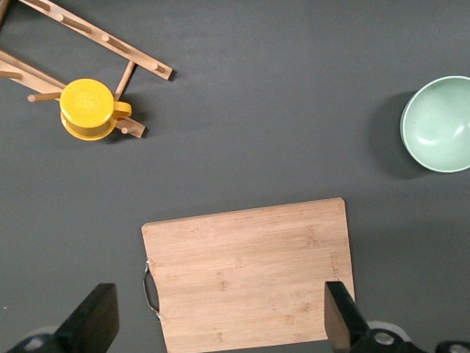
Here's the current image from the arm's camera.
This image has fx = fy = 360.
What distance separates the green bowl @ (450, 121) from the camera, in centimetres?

53.6 centimetres

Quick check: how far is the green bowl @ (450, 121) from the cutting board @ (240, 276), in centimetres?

40.9 centimetres

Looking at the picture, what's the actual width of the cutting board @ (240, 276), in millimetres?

325 millimetres

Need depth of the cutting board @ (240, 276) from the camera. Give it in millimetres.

589 millimetres

